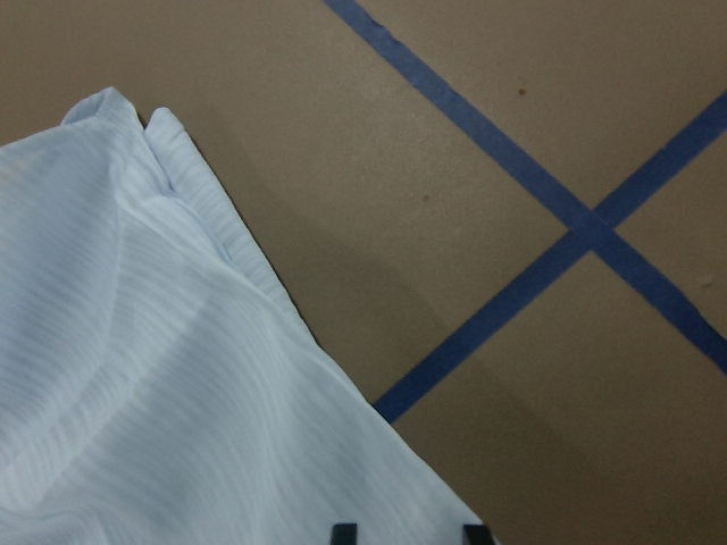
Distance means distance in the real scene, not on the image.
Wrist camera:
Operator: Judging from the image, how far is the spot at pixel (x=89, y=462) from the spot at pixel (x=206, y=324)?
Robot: ~2.8 inches.
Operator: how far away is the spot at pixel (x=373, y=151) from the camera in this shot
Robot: ~8.7 inches.
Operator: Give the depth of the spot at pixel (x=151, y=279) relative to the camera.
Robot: ~8.8 inches.
